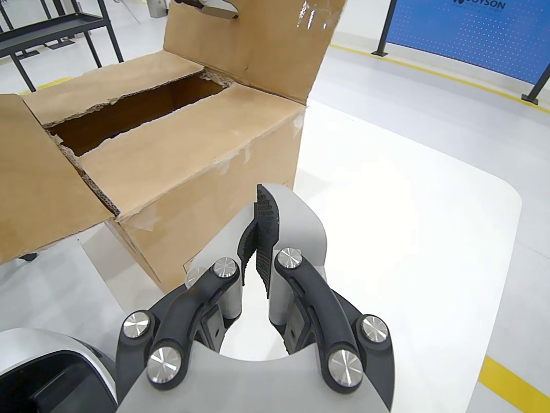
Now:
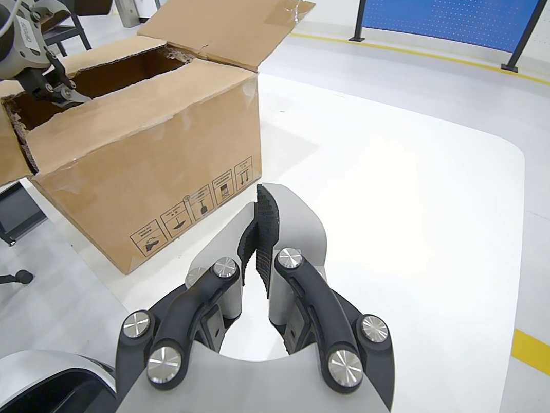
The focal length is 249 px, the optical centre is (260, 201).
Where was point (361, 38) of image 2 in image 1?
[384, 53]
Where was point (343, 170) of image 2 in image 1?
[341, 197]
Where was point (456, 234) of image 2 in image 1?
[439, 275]
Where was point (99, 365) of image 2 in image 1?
[90, 350]
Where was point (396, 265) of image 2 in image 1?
[375, 299]
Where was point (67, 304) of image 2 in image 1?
[66, 284]
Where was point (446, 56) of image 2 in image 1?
[467, 80]
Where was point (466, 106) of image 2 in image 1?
[481, 133]
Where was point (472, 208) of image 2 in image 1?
[460, 251]
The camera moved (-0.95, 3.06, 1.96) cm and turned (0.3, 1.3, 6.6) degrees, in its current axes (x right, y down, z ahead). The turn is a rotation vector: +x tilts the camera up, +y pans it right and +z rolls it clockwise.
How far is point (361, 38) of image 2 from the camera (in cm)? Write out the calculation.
In image 1: (384, 53)
Lens distortion: too large to triangulate
Estimated depth ≈ 252.1 cm
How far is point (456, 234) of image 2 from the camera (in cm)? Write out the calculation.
In image 1: (439, 275)
Lens distortion: too large to triangulate
Estimated depth ≈ 30.0 cm
